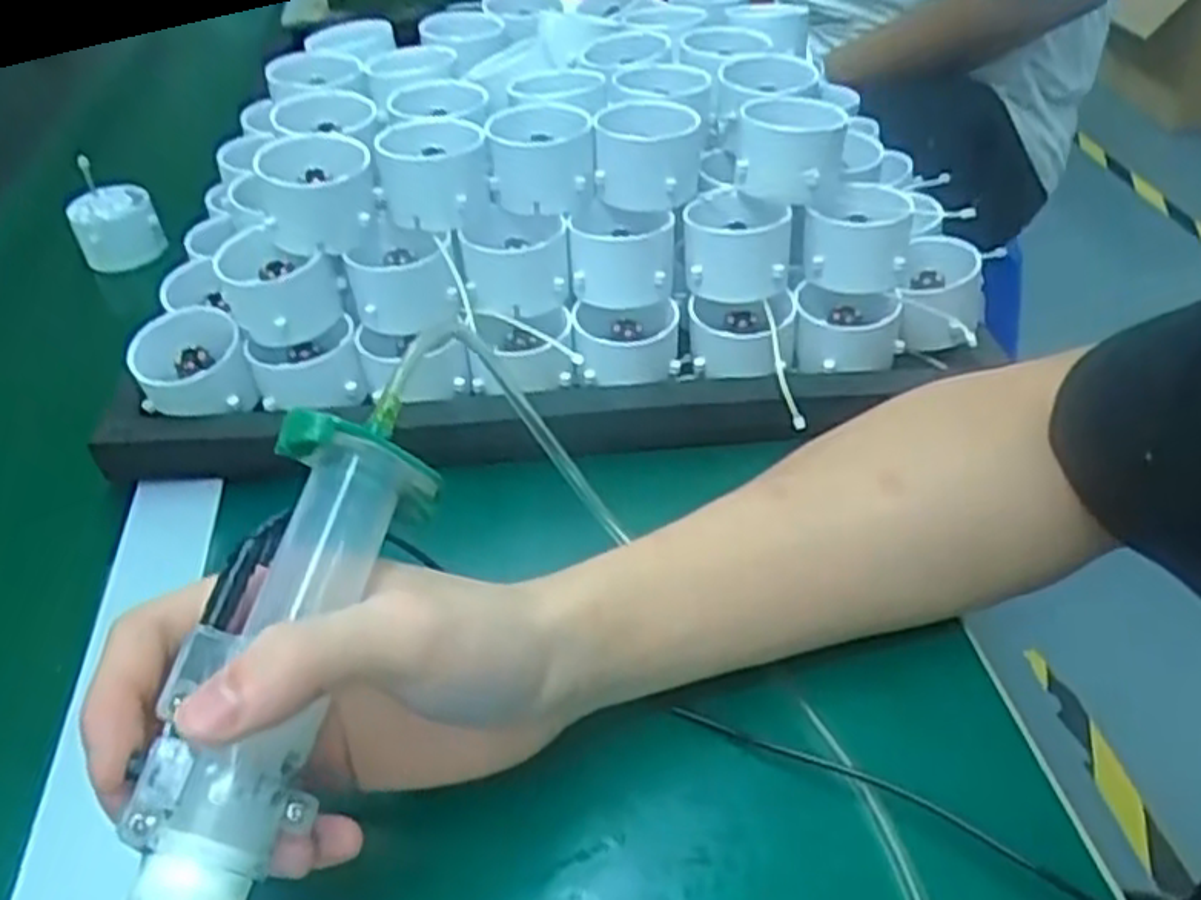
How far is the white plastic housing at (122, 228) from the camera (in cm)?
67.1
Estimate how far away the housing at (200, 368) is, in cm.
48.2
